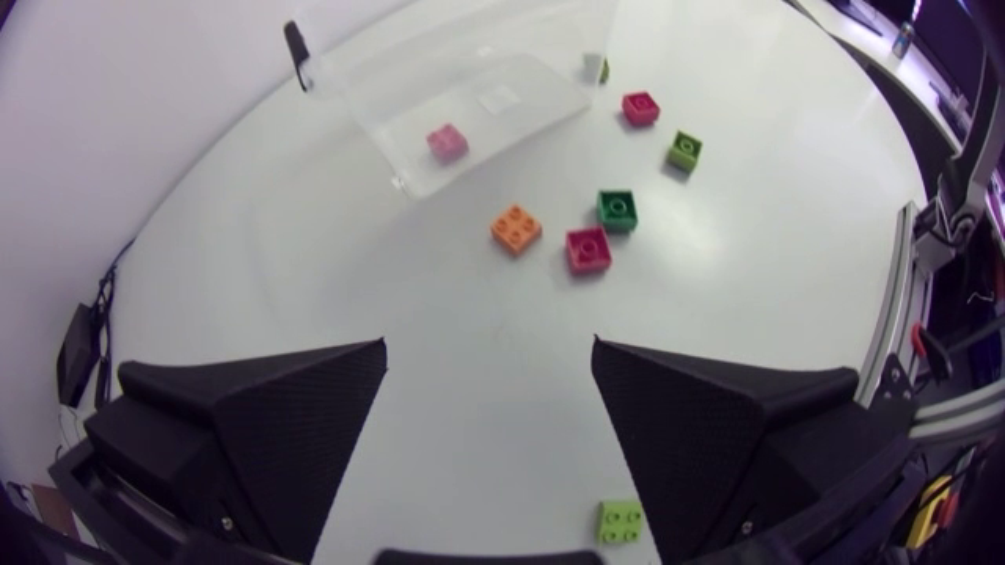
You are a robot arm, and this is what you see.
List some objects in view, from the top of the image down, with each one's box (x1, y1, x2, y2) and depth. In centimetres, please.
1. clear plastic container: [295, 0, 617, 198], 25.7 cm
2. red toy brick: [622, 91, 660, 127], 33.6 cm
3. red toy brick: [427, 124, 468, 165], 30.0 cm
4. lime green toy brick: [666, 132, 702, 173], 30.5 cm
5. lime green toy brick: [597, 191, 638, 232], 28.9 cm
6. orange toy brick: [492, 206, 542, 256], 29.6 cm
7. red toy brick: [567, 228, 612, 275], 28.6 cm
8. lime green toy brick: [597, 501, 644, 545], 18.9 cm

